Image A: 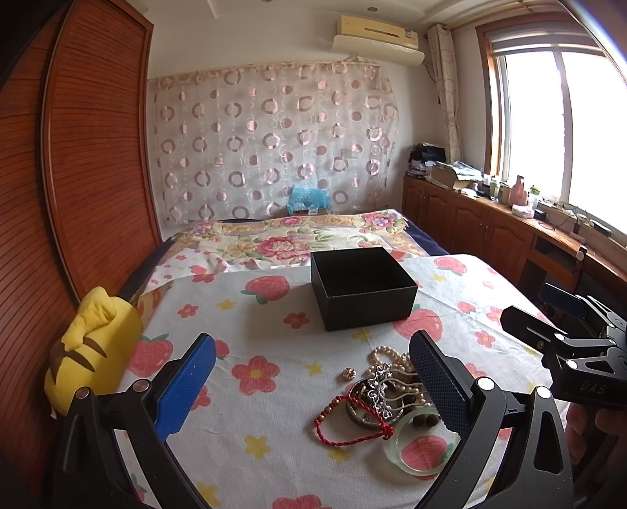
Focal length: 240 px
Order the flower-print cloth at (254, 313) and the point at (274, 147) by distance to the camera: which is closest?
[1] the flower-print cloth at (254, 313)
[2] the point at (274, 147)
1
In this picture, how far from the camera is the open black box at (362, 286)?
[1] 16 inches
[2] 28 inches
1
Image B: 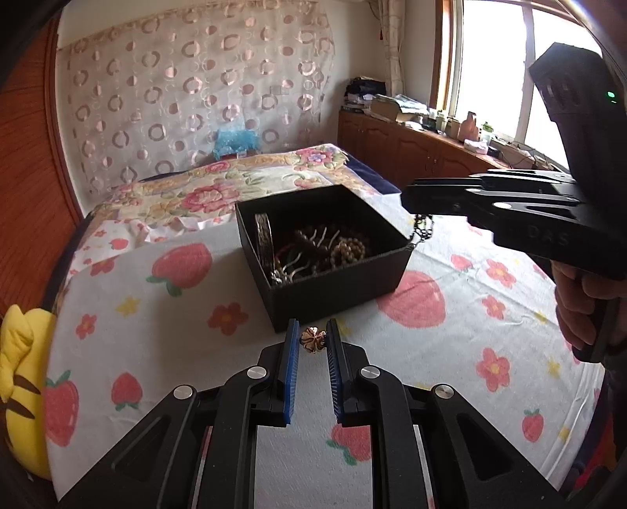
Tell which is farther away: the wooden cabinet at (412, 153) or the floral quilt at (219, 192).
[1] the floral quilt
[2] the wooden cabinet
2
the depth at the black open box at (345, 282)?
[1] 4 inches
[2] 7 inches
2
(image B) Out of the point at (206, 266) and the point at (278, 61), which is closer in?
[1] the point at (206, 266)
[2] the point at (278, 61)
1
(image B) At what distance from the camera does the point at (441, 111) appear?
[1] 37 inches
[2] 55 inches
2
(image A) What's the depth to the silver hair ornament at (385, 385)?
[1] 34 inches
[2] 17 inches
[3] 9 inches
3
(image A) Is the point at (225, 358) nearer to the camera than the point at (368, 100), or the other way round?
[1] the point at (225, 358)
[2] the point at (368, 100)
1
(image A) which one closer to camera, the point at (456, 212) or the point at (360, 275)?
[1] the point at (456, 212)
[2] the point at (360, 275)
2
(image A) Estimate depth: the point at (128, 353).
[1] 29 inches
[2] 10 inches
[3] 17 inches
3
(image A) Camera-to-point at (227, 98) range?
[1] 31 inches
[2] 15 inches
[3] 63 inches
3
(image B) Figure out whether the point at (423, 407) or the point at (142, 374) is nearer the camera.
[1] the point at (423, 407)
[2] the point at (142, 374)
1
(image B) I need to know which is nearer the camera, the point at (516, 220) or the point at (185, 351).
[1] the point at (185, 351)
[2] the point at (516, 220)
2
